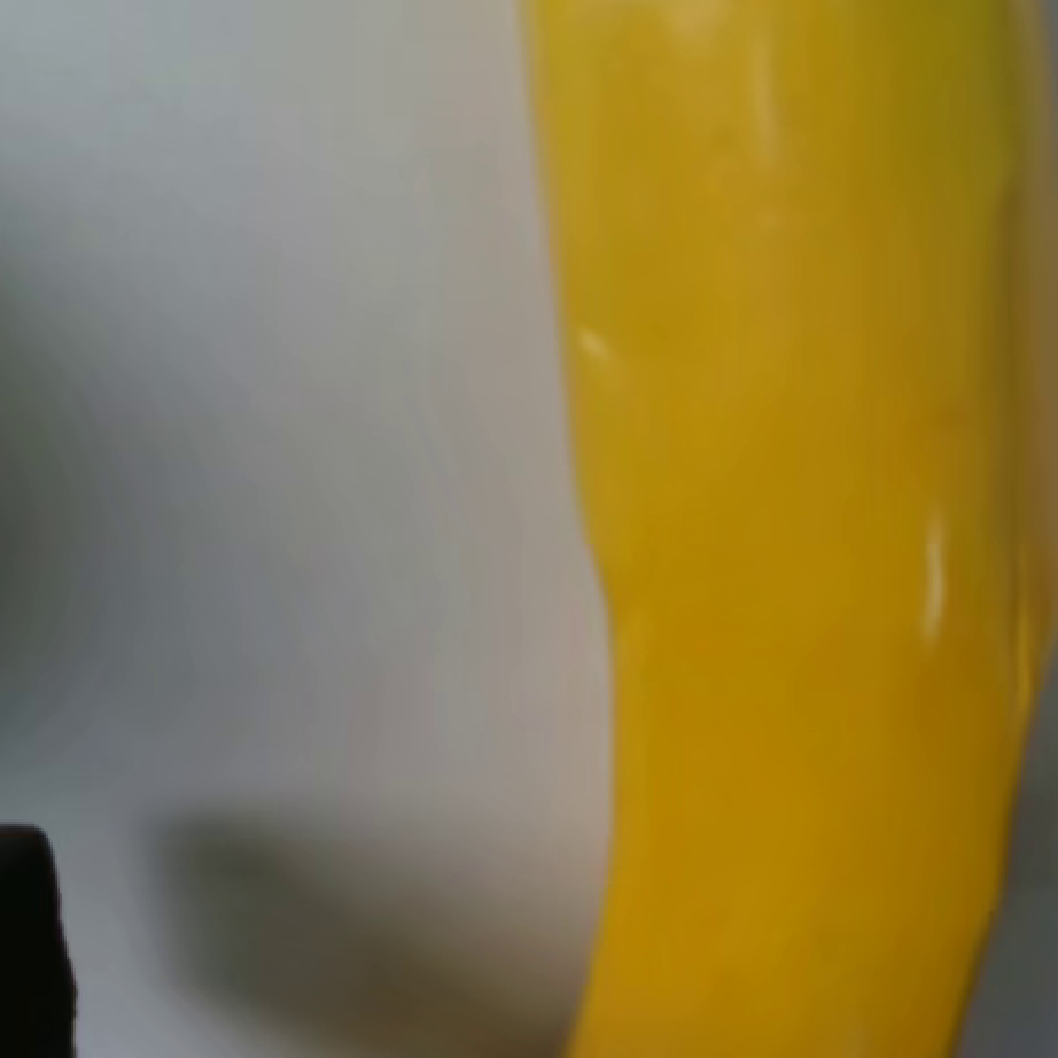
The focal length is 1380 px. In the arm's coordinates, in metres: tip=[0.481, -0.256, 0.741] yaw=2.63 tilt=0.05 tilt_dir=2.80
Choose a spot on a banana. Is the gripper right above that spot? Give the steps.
Banana: at (802, 510)
Going straight down, the gripper lands at: (596, 861)
Gap right in the image ≈ 0.015 m
Gap up in the image ≈ 0.034 m
Image right, in the arm's axes = (cos(yaw), sin(yaw)) = (cos(2.63), sin(2.63)) = (-0.872, 0.490)
Image up, in the arm's axes = (-sin(yaw), cos(yaw)) = (-0.490, -0.872)
Move = gap right × image right + gap up × image up = 0.015 × (-0.872, 0.490) + 0.034 × (-0.490, -0.872) = (-0.030, -0.022) m
Target = tip + move = (0.481, -0.256) + (-0.030, -0.022) = (0.451, -0.278) m
Length of the move = √((-0.030)² + (-0.022)²) = 0.037 m
Lined up (within 0.02 m)? 0.037 ≥ 0.02, so no
